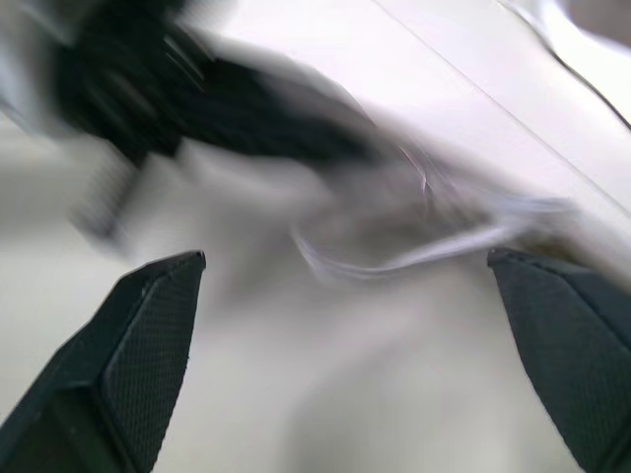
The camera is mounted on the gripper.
Straight-line distance, the surface at (311, 453) to the surface at (473, 102)? Roughly is fine.
28 centimetres.
depth of the surface at (576, 457)
Roughly is fine.
7 centimetres.
What's the z-distance of the surface at (473, 102) from the camera? Roughly is fine.
31 centimetres.
Distance of the surface at (557, 303) from the lens? Roughly is fine.
7 centimetres.
Tell me the distance from the camera to the surface at (190, 73). Roughly is fine.
12 centimetres.
Does the surface at (248, 117) lie beyond 6.6 centimetres of the camera? True or false?
True.
Looking at this photo, what's the depth of the surface at (286, 413)? Roughly is fine.
14 centimetres.
How far into the scene is the surface at (311, 453), counting from the camera? Roughly is fine.
13 centimetres.
